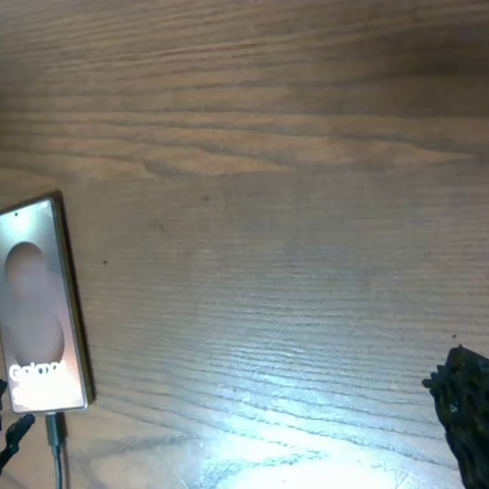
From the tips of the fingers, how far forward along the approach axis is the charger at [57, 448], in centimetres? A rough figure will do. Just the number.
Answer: 17
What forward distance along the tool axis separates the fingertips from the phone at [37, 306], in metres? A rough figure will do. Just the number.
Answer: 0.22
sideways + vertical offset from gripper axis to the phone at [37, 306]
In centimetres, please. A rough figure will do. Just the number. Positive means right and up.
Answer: -13, -12
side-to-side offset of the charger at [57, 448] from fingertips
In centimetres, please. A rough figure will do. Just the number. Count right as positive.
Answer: -11
